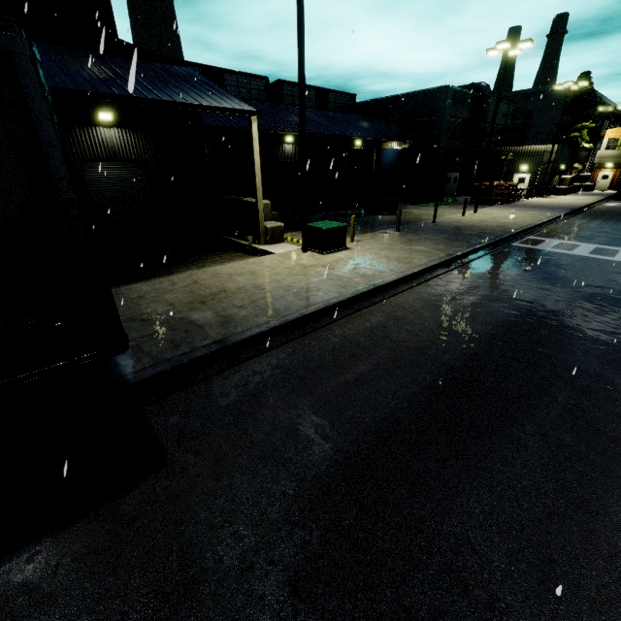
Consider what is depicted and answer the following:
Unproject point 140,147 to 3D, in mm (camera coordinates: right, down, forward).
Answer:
(-8681, -8334, 15828)

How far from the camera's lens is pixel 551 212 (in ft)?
76.2

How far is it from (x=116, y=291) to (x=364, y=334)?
24.2 feet

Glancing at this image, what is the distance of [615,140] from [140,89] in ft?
190

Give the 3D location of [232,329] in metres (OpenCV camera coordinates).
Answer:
(-1.76, 0.43, 7.02)

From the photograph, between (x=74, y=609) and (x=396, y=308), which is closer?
(x=74, y=609)

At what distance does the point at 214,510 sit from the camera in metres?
3.59

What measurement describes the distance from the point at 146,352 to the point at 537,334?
8.60 meters

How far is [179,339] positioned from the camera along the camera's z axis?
6.64 metres

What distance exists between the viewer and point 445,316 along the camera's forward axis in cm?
808

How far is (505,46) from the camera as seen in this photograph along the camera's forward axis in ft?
60.8

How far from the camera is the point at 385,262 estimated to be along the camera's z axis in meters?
11.7

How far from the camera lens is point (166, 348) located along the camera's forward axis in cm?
630

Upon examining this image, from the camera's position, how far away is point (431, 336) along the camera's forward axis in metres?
7.18

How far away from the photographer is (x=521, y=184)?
110 ft

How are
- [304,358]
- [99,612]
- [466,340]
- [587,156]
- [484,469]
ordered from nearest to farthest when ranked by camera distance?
1. [99,612]
2. [484,469]
3. [304,358]
4. [466,340]
5. [587,156]

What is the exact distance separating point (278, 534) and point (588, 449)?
4320mm

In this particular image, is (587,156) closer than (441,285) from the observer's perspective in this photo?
No

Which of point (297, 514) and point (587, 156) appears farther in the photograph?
point (587, 156)

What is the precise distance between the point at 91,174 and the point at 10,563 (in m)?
16.8

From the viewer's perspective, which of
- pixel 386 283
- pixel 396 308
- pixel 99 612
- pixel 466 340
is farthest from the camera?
pixel 386 283

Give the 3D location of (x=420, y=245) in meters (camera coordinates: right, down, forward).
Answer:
(4.97, -2.91, 14.00)

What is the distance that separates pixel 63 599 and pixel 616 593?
5104 mm
